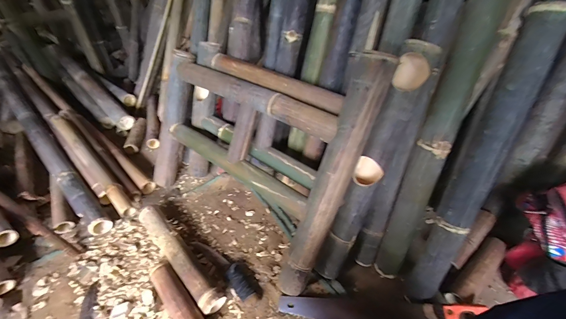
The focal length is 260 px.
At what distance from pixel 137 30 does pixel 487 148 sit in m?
1.919

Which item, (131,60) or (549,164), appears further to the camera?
(131,60)

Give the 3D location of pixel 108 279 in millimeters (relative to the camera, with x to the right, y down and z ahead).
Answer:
(-496, 340, 742)

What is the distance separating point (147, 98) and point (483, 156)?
1512 mm

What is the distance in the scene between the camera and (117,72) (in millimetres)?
1737

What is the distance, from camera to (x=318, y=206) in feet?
1.963

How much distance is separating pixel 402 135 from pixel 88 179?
3.466ft

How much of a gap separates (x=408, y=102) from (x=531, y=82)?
0.649ft

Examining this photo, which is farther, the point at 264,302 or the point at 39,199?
the point at 39,199

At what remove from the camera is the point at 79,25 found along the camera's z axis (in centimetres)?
140.5

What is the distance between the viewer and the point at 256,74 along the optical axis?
73.8cm

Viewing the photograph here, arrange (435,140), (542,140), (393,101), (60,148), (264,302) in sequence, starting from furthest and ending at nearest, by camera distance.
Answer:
(60,148), (542,140), (264,302), (435,140), (393,101)

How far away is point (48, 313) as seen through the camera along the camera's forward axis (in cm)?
67.8

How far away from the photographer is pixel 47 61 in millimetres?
1417

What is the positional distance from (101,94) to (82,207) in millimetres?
679

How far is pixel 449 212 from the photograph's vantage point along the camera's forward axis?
1.901ft

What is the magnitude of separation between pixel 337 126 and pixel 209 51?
1.774ft

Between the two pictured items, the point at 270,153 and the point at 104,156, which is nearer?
the point at 270,153

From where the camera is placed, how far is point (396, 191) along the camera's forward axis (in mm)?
669

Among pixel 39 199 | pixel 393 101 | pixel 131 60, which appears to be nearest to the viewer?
pixel 393 101

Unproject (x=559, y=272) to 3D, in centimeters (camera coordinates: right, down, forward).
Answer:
(61.4, 25.1, 58.2)

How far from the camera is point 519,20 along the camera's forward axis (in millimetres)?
797

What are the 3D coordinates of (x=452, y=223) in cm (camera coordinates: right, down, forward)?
(37.6, 14.1, 58.1)
